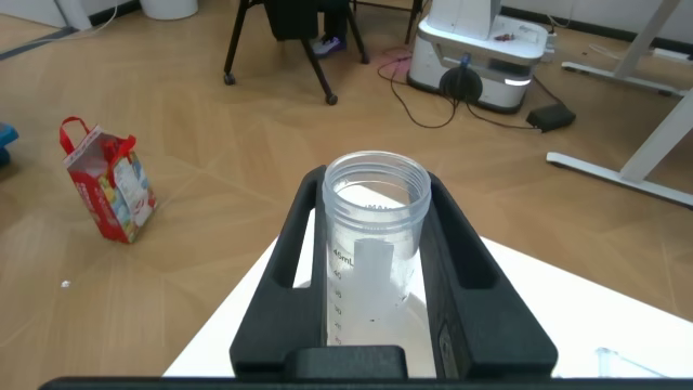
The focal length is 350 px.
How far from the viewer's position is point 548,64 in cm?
205.0

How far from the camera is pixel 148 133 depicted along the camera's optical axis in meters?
1.461

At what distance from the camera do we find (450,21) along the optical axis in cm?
159.3

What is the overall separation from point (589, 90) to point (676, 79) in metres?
0.625

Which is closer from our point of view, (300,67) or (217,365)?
(217,365)

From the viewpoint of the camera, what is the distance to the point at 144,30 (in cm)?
214.0

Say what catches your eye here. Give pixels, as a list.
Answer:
- clear test tube (373,244)

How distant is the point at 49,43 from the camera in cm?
198.7

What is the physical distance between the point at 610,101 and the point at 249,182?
73.39 inches

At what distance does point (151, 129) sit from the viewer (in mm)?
1485

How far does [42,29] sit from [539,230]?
113.64 inches

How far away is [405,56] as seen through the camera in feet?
6.675

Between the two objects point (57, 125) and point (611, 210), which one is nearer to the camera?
point (611, 210)

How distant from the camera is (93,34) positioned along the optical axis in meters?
2.092

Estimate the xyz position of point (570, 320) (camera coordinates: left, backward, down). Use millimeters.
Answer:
(-154, -233, 85)

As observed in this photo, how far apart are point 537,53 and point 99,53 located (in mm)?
2243

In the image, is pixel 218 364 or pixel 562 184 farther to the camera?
pixel 562 184

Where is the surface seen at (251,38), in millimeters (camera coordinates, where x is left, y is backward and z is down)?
(539, -2113, -944)
